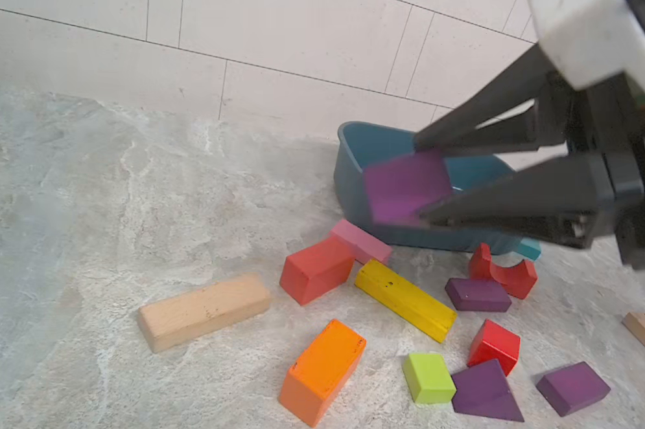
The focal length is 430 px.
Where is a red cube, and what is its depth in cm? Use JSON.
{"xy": [494, 343], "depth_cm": 36.3}
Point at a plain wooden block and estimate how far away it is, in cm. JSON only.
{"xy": [192, 314], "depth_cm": 30.6}
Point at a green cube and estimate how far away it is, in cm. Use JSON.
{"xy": [430, 381], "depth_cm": 32.5}
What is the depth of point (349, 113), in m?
0.716
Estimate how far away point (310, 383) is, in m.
0.272
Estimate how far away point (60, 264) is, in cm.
32.5
